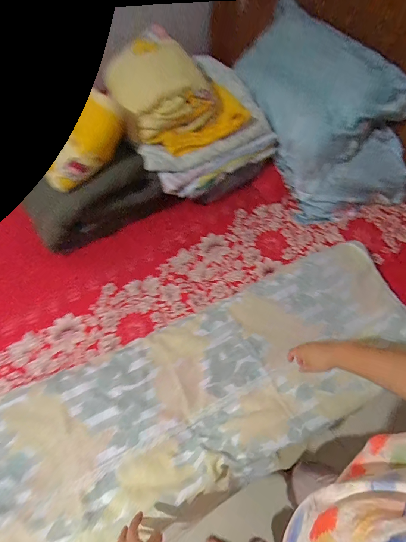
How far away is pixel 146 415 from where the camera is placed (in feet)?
2.241

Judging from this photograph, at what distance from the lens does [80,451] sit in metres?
0.649

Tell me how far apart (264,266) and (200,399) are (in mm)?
493

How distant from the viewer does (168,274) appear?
97.1 centimetres

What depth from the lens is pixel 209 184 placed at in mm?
996

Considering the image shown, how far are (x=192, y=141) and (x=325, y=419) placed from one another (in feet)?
2.904

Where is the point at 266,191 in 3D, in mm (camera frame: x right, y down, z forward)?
(251, -316, 1084)

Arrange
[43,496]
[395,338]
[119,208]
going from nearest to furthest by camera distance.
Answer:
1. [43,496]
2. [395,338]
3. [119,208]

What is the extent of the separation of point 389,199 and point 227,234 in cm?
60.6

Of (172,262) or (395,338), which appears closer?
(395,338)

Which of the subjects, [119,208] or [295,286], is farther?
[119,208]

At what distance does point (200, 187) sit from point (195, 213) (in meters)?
0.098

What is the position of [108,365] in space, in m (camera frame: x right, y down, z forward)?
(-0.250, 0.250, 0.726)

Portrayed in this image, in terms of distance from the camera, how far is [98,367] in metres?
0.725

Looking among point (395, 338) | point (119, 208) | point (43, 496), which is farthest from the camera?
point (119, 208)

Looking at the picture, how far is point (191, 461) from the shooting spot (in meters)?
0.641

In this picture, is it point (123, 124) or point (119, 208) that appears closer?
point (123, 124)

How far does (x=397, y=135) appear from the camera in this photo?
0.985 metres

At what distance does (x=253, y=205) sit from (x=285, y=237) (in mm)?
184

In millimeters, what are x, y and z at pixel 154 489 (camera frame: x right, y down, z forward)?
(-107, 482, 604)

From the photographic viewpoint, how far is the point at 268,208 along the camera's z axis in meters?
1.084

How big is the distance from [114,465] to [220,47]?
1379 millimetres

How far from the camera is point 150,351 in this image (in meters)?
0.740
